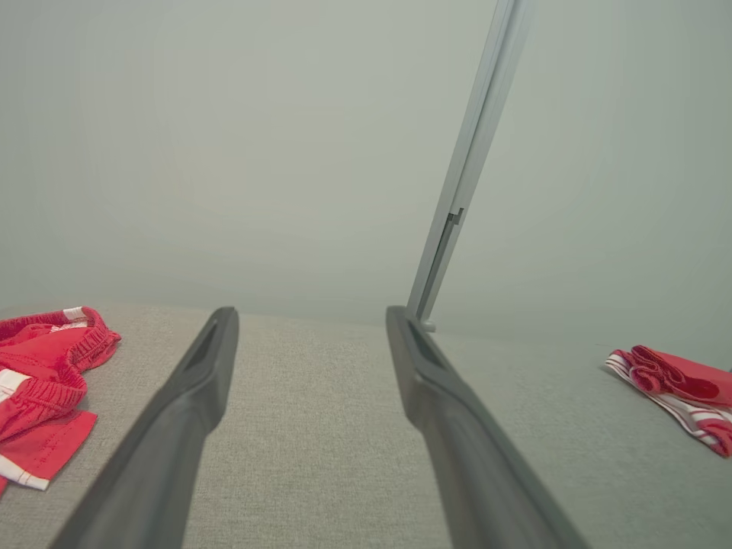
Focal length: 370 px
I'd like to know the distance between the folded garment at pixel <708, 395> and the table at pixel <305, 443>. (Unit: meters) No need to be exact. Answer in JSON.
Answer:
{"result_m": 0.45}
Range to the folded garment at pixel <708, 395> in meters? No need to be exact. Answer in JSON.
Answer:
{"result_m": 0.44}
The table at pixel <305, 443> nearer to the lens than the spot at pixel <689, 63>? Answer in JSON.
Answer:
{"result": true}
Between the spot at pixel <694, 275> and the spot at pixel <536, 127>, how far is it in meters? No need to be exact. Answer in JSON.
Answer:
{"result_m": 0.59}
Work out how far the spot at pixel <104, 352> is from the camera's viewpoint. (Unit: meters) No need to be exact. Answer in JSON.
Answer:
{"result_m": 0.31}
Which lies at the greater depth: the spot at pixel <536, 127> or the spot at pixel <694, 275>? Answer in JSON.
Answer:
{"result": "spot at pixel <694, 275>"}
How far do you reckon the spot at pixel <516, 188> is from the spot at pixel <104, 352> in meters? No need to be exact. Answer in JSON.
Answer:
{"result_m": 0.76}
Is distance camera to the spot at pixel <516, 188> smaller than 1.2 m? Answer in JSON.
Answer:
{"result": true}
